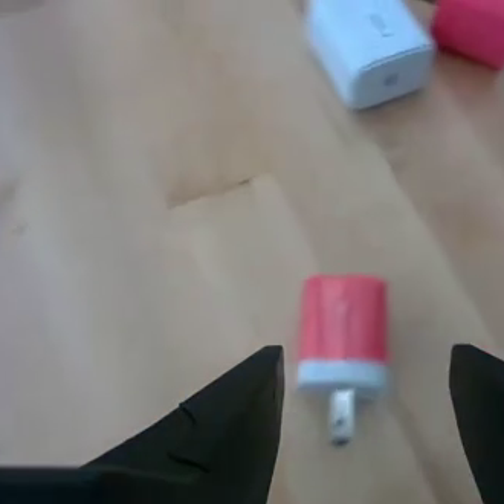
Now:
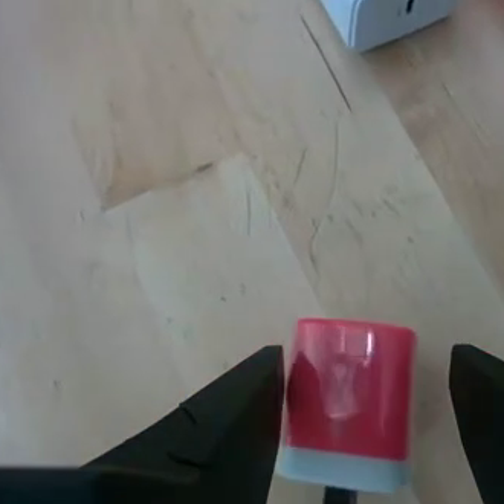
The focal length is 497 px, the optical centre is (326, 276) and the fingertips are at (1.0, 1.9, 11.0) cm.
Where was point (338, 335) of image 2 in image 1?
[337, 285]
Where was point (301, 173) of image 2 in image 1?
[313, 191]
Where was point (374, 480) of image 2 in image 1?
[367, 378]
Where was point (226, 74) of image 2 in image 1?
[260, 118]
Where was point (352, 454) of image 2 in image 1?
[350, 360]
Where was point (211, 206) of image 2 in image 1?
[247, 209]
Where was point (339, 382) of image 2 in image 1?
[339, 314]
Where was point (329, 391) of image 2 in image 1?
[332, 320]
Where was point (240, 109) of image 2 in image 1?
[270, 143]
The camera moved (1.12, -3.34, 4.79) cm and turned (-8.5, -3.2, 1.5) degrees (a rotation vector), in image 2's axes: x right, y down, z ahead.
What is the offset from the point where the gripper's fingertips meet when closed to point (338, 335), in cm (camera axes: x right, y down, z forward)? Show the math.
Match in image 1: (337, 285)
Lens distortion: small
Without the rotation = (337, 285) rotated by (8.5, 3.2, -1.5) degrees = (364, 210)
Parallax in y = 210 - 335 = -125 px
Pixels from centre = 210 - 276 = -66 px
Depth = (focal length · move down - pixels from centre · move ahead) / parallax = (497 · (-3.34) - (-66) · 4.79) / (-125) = (-1659.98 - (-316.14)) / (-125) = -1343.84 / (-125) = 10.8 cm
Right of the camera = (x - centre x) · depth / focal length = (338 - 326) · 10.8 / 497 = 0.3 cm
Down from the camera = (y - centre y) · depth / focal length = (335 - 276) · 10.8 / 497 = 1.3 cm
Offset = (right, down, depth) - fingertips = (0.3, 1.3, 10.8) - (1.0, 1.9, 11.0) = (-0.7, -0.6, -0.2) cm
Would closing now pinch that exact spot? yes
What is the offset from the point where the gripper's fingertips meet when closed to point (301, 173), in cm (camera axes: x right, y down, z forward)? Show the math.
Match in image 1: (313, 191)
Lens distortion: small
Without the rotation = (313, 191) rotated by (8.5, 3.2, -1.5) degrees = (338, 113)
Parallax in y = 113 - 173 = -60 px
Pixels from centre = 113 - 276 = -163 px
Depth = (focal length · move down - pixels from centre · move ahead) / parallax = (497 · (-3.34) - (-163) · 4.79) / (-60) = (-1659.98 - (-780.77)) / (-60) = -879.21 / (-60) = 14.7 cm
Right of the camera = (x - centre x) · depth / focal length = (301 - 326) · 14.7 / 497 = -0.7 cm
Down from the camera = (y - centre y) · depth / focal length = (173 - 276) · 14.7 / 497 = -3.0 cm
Offset = (right, down, depth) - fingertips = (-0.7, -3.0, 14.7) - (1.0, 1.9, 11.0) = (-1.7, -4.9, 3.7) cm
Would closing now pinch that exact spot? no
